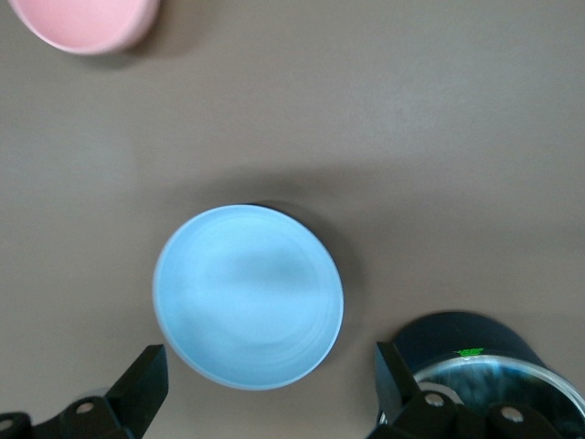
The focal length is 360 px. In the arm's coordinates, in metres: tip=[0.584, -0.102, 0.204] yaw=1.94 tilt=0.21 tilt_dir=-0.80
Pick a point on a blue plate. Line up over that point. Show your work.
Blue plate: at (249, 295)
Going straight down, the gripper lands at: (319, 242)
Error right in the image ≈ -0.078 m
Error up in the image ≈ -0.065 m
Image right, in the arm's axes = (cos(yaw), sin(yaw)) = (cos(1.94), sin(1.94)) = (-0.361, 0.933)
Image up, in the arm's axes = (-sin(yaw), cos(yaw)) = (-0.933, -0.361)
Move = error right * image right + error up * image up = -0.078 * (-0.361, 0.933) + (-0.065) * (-0.933, -0.361) = (0.089, -0.049) m
Target = tip + move = (0.584, -0.102) + (0.089, -0.049) = (0.673, -0.151) m
Length of the move = sqrt(0.089^2 + (-0.049)^2) = 0.102 m
Lined up to begin with (within 0.02 m)? 0.102 >= 0.02, so no
